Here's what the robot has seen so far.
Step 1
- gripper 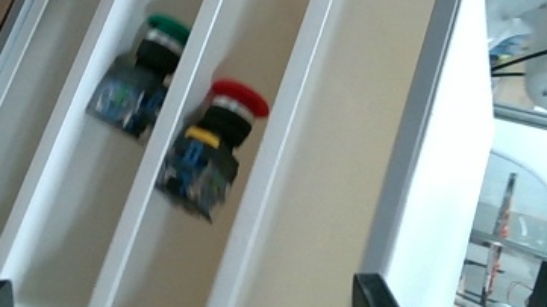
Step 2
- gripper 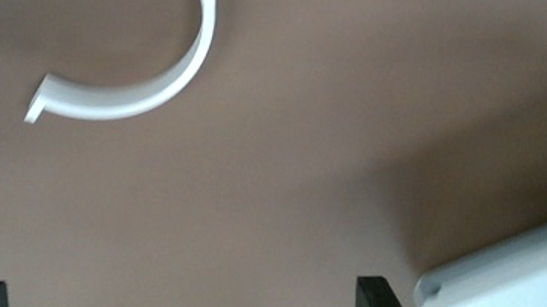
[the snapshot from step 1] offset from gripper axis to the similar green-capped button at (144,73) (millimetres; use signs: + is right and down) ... -39, -42
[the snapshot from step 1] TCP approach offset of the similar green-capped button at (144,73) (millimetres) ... 205
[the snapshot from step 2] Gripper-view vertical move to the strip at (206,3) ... up
